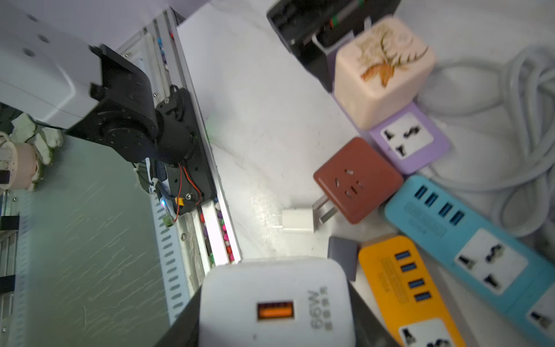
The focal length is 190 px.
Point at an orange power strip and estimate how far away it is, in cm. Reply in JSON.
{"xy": [387, 276], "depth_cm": 17.4}
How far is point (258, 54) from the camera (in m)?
0.314
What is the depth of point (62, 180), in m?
0.424
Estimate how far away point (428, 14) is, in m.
0.237
